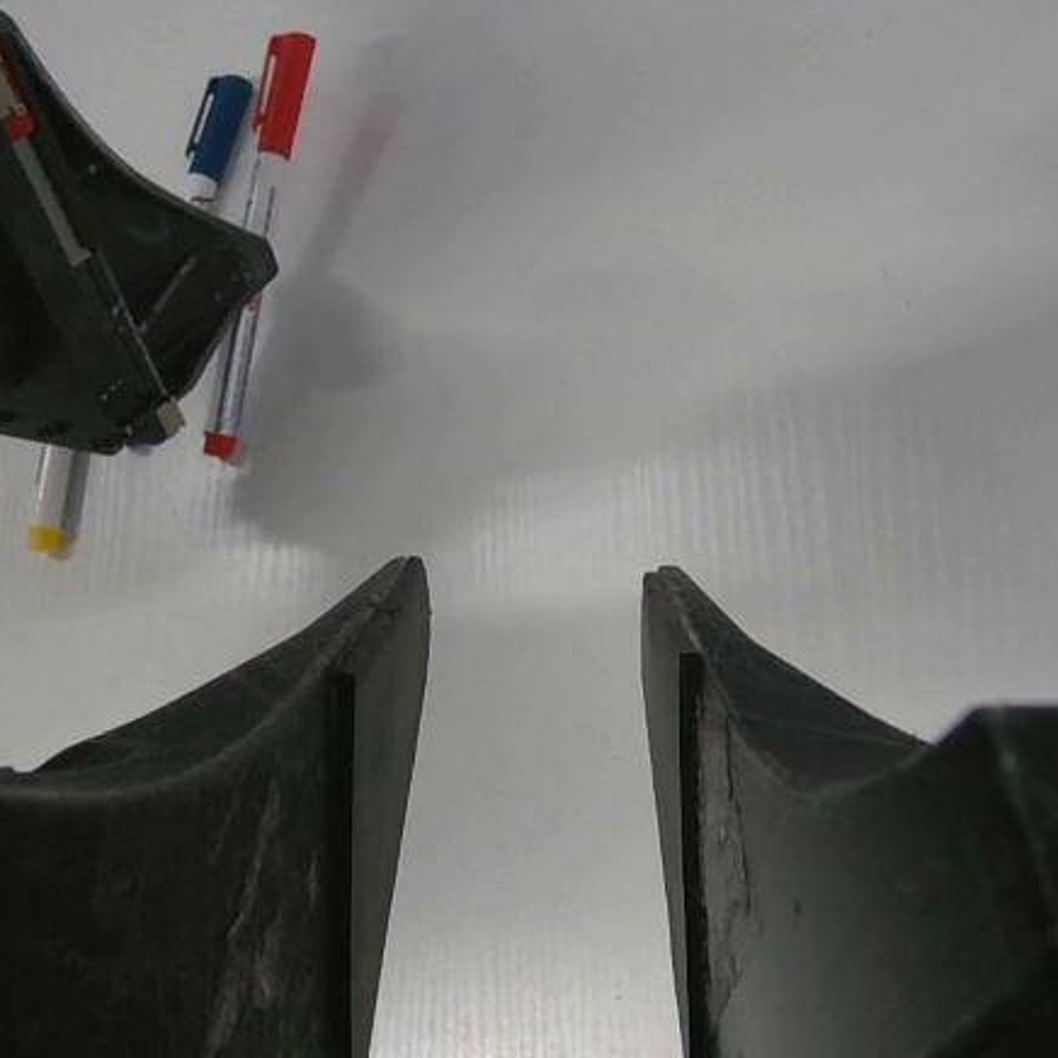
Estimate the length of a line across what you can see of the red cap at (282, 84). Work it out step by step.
Actual size ≈ 4.1 cm
Endpoints: (268, 150), (295, 32)
Size in the image = √((295 − 268)² + (150 − 32)²) = 121 px
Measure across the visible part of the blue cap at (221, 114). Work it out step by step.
Actual size ≈ 3.9 cm
Endpoints: (201, 175), (234, 76)
Size in the image = √((234 − 201)² + (175 − 76)²) = 104 px
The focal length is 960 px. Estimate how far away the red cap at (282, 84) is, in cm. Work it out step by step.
Distance = focal length × actual size ÷ size in the image = 960 × 4.1 ÷ 121 = 32.5 cm
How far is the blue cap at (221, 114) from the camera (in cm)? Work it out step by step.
Distance = focal length × actual size ÷ size in the image = 960 × 3.9 ÷ 104 = 36.0 cm
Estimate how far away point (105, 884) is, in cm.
5.0
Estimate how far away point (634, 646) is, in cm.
26.4
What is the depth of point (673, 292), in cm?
28.7
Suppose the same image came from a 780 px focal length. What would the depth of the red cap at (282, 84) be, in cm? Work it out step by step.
Distance = focal length × actual size ÷ size in the image = 780 × 4.1 ÷ 121 = 26.4 cm
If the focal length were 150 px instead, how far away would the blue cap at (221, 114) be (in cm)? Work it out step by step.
Distance = focal length × actual size ÷ size in the image = 150 × 3.9 ÷ 104 = 5.6 cm
